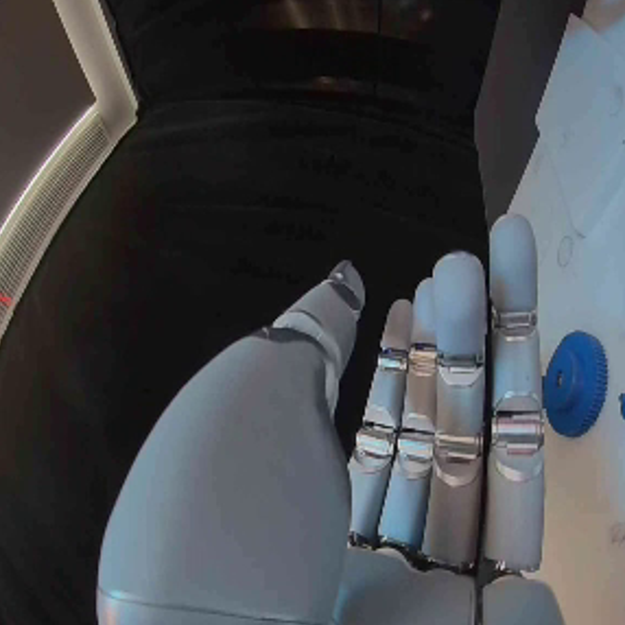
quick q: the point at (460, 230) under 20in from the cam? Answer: no
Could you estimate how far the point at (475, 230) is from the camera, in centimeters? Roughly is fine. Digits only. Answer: 84
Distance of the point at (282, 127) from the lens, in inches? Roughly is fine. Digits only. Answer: 43
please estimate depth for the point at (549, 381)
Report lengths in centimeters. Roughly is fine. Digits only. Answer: 17
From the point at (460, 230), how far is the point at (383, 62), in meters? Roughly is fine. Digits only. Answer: 0.62
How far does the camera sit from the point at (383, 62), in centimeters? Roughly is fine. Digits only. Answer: 101
